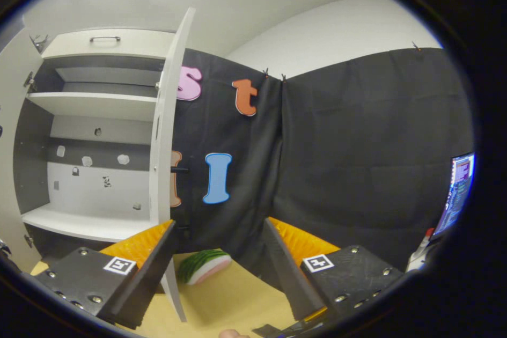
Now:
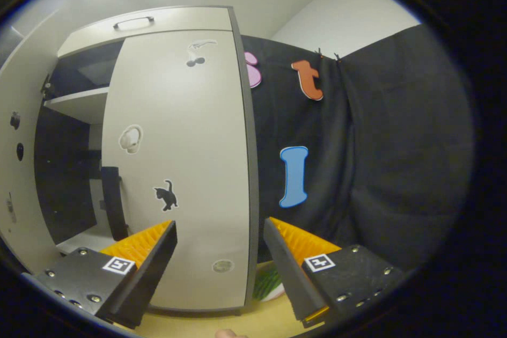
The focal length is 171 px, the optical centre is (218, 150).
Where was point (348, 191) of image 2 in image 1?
[271, 197]
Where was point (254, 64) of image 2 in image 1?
[198, 79]
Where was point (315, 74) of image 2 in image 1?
[253, 93]
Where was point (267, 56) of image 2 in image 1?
[212, 73]
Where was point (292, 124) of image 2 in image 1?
[220, 134]
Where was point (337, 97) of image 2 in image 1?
[270, 115]
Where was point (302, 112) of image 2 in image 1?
[232, 125]
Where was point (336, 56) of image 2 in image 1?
[282, 77]
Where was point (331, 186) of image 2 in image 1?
[253, 191]
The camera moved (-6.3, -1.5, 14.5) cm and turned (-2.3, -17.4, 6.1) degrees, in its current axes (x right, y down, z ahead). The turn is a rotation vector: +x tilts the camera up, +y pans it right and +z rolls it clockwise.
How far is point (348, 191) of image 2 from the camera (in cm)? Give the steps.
In image 1: (271, 197)
Lens distortion: too large to triangulate
Depth ≈ 70.8 cm
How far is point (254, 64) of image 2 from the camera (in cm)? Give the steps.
In image 1: (198, 79)
Lens distortion: too large to triangulate
Depth ≈ 69.8 cm
